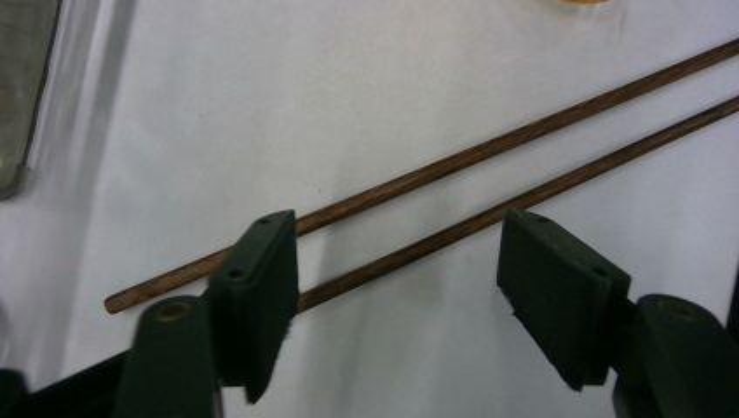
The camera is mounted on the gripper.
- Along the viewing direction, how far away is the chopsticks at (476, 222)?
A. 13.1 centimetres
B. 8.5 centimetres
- A
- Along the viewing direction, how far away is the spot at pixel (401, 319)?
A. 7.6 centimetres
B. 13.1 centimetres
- B
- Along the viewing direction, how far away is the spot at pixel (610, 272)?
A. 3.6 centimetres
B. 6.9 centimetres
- B
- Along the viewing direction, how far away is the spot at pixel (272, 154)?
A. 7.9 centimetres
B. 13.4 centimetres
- B
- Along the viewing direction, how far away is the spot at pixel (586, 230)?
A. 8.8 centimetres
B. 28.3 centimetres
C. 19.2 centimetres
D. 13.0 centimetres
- D
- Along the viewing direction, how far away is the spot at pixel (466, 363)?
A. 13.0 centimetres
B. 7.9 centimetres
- A
